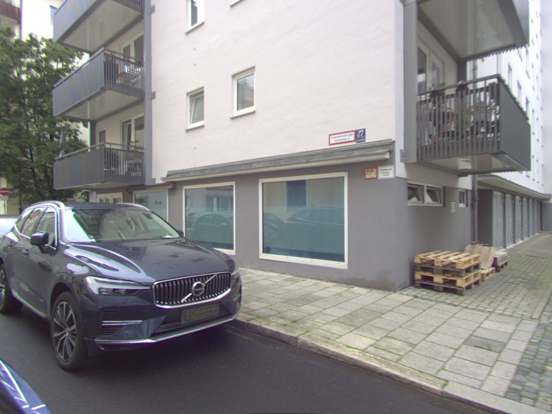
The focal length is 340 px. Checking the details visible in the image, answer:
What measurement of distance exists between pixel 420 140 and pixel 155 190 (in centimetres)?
815

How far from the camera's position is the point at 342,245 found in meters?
6.63

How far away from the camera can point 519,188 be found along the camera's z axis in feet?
45.8

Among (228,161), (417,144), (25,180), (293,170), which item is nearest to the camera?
(417,144)

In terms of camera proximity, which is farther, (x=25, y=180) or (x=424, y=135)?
(x=25, y=180)

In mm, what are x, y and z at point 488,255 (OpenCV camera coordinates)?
(5009, 1107, 7996)

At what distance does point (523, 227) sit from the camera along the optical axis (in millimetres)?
17439

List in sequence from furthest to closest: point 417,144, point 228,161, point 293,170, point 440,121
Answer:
point 228,161
point 293,170
point 440,121
point 417,144

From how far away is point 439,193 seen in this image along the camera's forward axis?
7912 millimetres

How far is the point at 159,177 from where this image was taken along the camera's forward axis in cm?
1094

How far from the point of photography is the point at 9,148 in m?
21.6

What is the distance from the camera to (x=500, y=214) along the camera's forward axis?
1297cm

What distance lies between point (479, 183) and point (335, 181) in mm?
5213

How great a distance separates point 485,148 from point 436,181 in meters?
2.05

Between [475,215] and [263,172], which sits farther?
[475,215]

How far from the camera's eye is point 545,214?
2511cm

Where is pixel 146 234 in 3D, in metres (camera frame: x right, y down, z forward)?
(-2.10, 0.44, 5.66)

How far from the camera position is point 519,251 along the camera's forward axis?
1290 centimetres

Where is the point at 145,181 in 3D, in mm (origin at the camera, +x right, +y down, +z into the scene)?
(-4202, -781, 11185)

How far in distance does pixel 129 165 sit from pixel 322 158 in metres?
7.23

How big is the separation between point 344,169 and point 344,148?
0.39 meters

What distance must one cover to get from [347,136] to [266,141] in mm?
2114

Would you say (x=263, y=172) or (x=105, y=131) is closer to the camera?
(x=263, y=172)
